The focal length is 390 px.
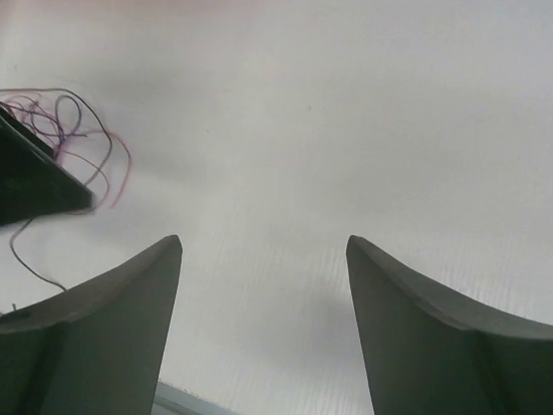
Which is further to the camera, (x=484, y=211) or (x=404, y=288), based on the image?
(x=484, y=211)

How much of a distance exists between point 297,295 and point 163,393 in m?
0.144

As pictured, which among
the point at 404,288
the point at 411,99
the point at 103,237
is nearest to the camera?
the point at 404,288

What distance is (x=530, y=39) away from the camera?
0.321m

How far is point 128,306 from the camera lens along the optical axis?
0.096 metres

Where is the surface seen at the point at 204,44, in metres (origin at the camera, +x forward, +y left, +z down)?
(0.403, 0.074, -0.169)

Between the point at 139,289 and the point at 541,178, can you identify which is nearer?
the point at 139,289

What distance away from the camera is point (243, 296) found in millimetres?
335

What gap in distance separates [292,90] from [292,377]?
0.246 metres

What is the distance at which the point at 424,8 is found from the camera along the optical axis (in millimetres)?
350

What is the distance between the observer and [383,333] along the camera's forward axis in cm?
10.9

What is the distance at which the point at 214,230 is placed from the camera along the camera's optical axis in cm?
35.4

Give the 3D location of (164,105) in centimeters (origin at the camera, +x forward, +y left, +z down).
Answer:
(39.9, 11.4, -10.5)

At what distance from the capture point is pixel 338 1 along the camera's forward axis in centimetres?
37.4

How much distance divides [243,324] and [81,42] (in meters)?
0.370

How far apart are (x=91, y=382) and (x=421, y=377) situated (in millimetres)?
66

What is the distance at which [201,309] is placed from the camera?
342mm

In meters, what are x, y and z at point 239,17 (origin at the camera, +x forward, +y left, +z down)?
(0.400, 0.037, -0.195)

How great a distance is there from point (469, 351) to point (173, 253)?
0.330 feet

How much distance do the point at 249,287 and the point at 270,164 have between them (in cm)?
10.9

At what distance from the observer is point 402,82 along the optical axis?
0.339 meters

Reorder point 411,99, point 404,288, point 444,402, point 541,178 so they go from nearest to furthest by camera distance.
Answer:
point 444,402, point 404,288, point 541,178, point 411,99

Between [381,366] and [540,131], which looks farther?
[540,131]
